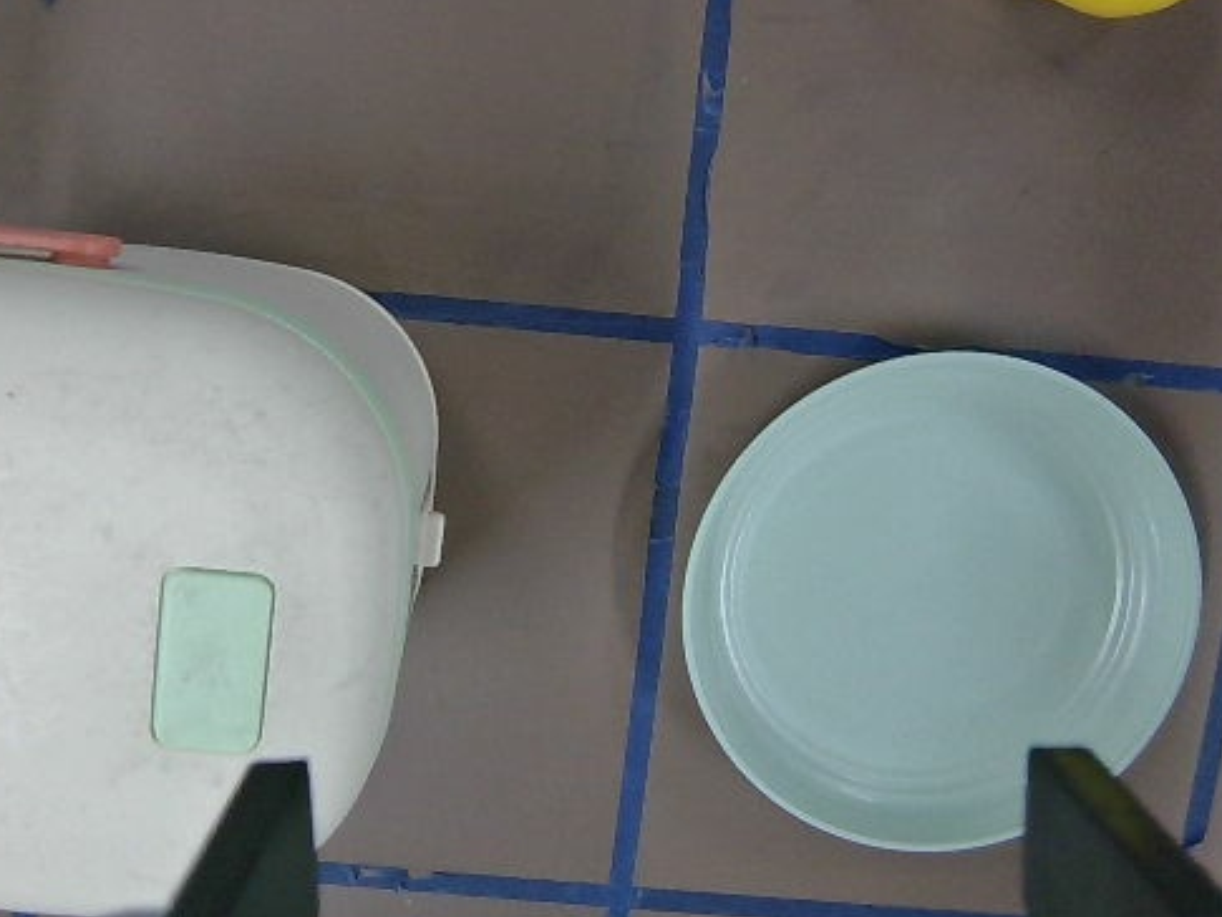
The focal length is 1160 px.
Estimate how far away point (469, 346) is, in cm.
45.2
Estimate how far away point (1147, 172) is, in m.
0.45
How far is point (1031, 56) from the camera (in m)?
0.44
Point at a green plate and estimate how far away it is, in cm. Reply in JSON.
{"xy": [948, 568], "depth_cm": 46.4}
